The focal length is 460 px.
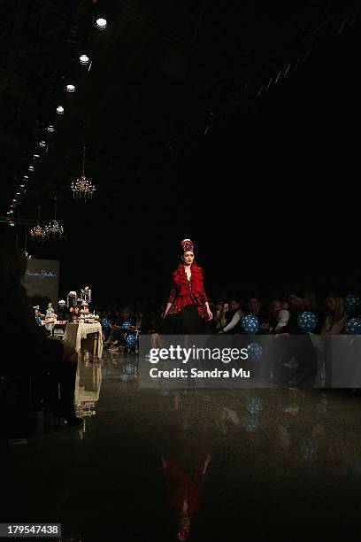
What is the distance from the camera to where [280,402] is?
12.7 ft

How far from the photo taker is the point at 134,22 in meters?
6.98

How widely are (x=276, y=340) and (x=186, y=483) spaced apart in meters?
3.30

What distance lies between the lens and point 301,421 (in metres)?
3.14

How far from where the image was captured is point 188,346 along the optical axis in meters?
4.61

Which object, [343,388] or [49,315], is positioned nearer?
[343,388]

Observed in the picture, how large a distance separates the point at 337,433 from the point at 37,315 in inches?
177

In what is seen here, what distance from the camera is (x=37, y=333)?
105 inches

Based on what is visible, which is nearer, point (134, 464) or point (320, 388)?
point (134, 464)

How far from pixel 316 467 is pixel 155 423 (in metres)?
1.21

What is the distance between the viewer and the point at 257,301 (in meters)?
6.19

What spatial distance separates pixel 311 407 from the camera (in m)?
3.65

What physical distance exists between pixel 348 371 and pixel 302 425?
1556 millimetres

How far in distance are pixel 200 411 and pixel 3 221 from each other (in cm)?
1279

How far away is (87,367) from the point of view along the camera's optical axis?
259 inches

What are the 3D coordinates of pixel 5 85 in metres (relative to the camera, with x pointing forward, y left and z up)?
(8.95, 3.40, 3.61)

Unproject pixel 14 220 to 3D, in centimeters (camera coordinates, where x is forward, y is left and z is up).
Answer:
(1498, 540, 163)

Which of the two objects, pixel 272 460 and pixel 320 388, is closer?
pixel 272 460

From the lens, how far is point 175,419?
3.18 m

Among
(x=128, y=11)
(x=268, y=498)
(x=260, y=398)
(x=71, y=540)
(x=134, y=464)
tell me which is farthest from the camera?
(x=128, y=11)

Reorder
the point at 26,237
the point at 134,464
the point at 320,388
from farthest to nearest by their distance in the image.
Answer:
the point at 26,237
the point at 320,388
the point at 134,464

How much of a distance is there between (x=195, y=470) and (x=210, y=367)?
3227 mm

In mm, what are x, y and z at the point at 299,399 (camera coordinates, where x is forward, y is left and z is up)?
(4020, -1039, -1124)
